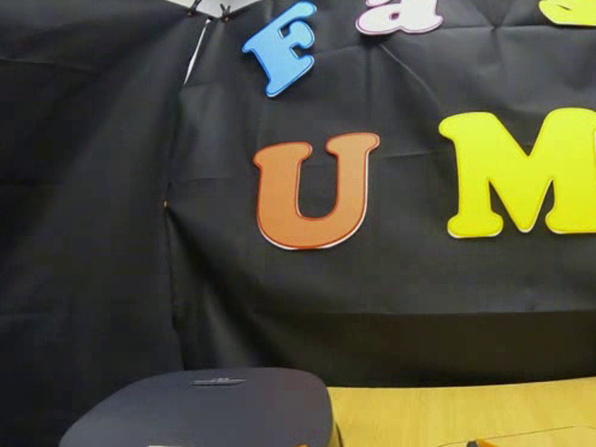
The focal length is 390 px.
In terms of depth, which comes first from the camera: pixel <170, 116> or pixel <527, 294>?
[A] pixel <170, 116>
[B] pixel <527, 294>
[B]
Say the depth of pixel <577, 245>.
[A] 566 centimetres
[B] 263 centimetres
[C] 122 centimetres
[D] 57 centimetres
[D]
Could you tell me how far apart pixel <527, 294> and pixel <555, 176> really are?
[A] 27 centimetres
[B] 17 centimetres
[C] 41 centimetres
[A]
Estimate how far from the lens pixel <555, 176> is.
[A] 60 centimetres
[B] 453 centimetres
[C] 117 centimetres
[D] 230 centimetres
[A]
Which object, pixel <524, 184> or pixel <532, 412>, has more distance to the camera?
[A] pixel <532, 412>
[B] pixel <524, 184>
[B]
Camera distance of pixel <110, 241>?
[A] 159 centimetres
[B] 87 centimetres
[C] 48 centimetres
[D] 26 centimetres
[B]
